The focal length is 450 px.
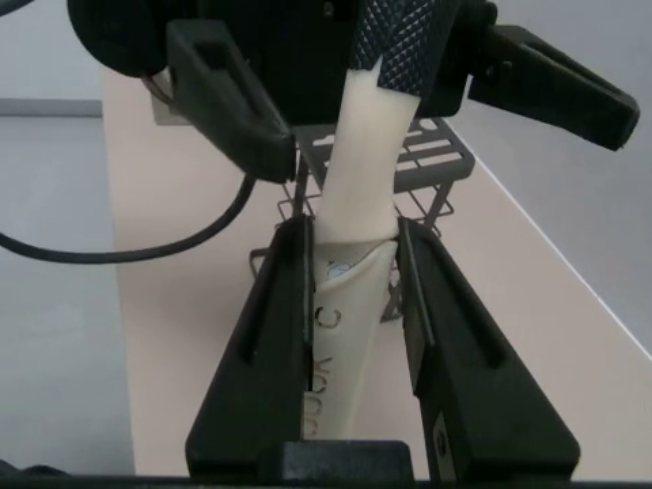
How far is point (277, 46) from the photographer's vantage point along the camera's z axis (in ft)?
0.477

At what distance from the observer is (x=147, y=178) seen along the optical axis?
0.594 meters

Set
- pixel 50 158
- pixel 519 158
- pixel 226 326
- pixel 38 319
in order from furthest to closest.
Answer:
pixel 50 158 → pixel 38 319 → pixel 519 158 → pixel 226 326

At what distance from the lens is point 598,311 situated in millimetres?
622

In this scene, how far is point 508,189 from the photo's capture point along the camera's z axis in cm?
74.5

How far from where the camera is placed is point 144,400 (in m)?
0.391

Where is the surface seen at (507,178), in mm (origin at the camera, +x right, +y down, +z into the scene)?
(303, -110, 746)

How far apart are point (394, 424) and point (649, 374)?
36.5 cm

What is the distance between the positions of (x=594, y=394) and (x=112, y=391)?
1.100m

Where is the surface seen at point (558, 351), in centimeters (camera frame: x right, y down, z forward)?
(29.1, 13.3, 55.7)

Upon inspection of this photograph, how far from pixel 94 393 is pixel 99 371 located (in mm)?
61

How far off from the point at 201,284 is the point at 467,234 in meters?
0.393

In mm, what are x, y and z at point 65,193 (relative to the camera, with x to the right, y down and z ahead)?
(-936, -184, 1587)

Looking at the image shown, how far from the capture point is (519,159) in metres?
0.720

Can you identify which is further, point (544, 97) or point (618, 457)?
point (618, 457)

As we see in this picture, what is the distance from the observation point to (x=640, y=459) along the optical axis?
0.474 m

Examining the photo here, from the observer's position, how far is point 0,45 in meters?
1.530

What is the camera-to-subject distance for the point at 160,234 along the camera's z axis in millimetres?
529

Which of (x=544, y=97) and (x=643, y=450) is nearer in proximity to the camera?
(x=544, y=97)

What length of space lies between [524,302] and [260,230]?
1.208ft

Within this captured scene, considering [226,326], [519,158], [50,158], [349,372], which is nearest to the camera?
[349,372]

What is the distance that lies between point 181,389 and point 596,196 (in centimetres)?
57.3
